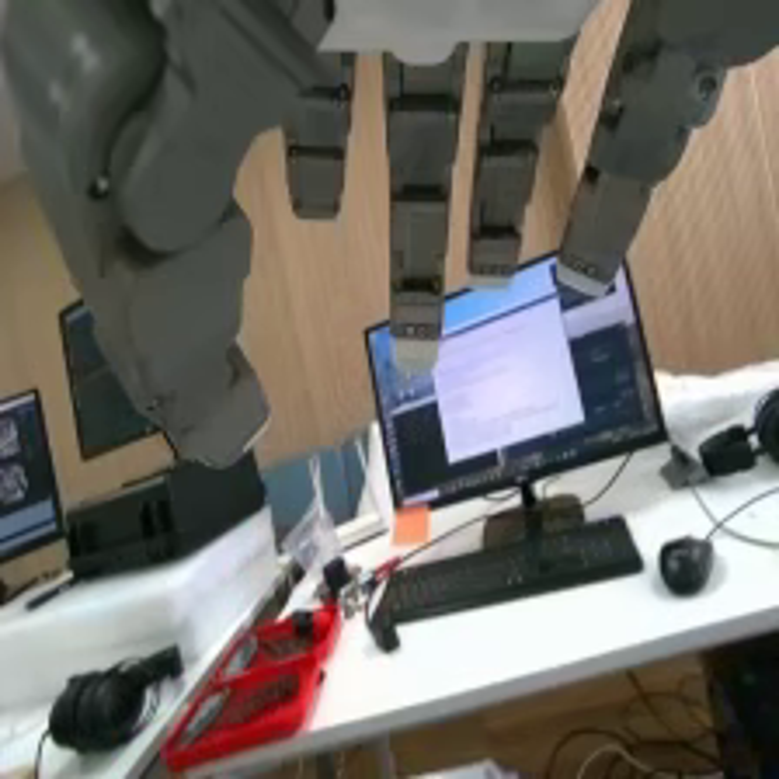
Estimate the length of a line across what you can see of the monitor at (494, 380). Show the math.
Real size ≈ 52.2 cm
Edge pixels: (382, 411), (640, 342)
Size in pixels = √((640 - 382)² + (411 - 342)²) = 267 px
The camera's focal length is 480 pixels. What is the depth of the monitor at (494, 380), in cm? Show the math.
Distance = focal length × real size / size in pixels = 480 × 52.2 / 267 = 93.8 cm
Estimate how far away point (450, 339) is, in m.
1.002
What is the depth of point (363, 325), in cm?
276.9
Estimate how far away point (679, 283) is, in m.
2.298
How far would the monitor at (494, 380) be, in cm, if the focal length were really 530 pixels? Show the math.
Distance = focal length × real size / size in pixels = 530 × 52.2 / 267 = 103.6 cm
